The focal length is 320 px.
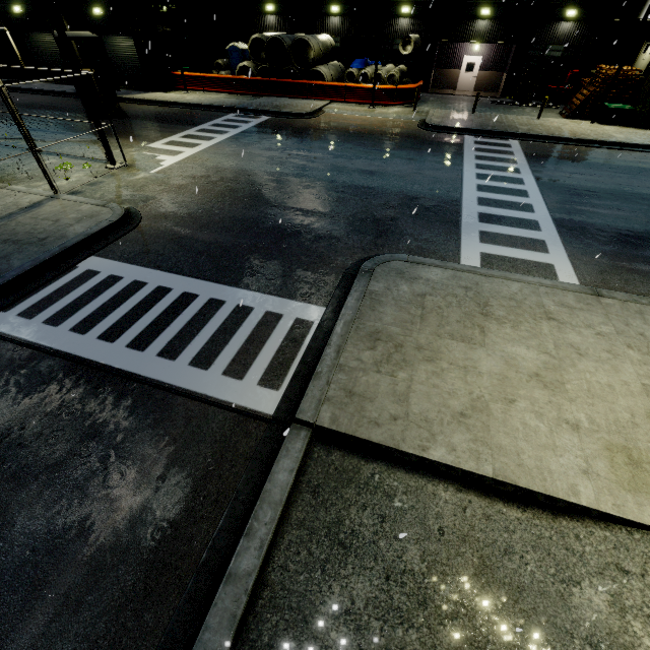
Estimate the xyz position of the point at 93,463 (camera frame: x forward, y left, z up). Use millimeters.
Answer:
(4637, 3296, -1978)

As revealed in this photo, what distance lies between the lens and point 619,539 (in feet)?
13.2

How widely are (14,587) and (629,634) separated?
21.7ft

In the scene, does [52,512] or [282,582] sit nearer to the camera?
[282,582]

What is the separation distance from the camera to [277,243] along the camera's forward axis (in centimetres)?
930

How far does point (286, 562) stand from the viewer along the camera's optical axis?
400cm

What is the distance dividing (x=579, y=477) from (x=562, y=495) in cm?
41

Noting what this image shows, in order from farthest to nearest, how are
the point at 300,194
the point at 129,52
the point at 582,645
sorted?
the point at 129,52 > the point at 300,194 > the point at 582,645

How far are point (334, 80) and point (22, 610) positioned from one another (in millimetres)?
32715

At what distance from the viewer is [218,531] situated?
3990 mm

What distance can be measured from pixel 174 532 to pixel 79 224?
918cm

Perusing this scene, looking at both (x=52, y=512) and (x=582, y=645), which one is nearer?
(x=582, y=645)

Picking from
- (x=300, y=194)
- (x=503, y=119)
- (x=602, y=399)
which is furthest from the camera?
(x=503, y=119)

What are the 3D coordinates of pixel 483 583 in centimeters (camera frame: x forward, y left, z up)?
(387, -189, -308)

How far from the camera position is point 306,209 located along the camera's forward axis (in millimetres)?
10984

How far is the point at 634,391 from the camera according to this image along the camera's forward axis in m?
5.41

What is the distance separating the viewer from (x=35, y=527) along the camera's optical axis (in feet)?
13.3

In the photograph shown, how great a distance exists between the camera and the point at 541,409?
512 centimetres

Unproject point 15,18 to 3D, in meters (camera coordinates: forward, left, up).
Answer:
(27.44, 26.11, 25.85)

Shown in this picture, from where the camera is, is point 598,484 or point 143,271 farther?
point 143,271

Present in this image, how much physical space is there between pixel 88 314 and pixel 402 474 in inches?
275

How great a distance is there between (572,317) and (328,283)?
207 inches

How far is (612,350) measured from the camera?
6.08 meters
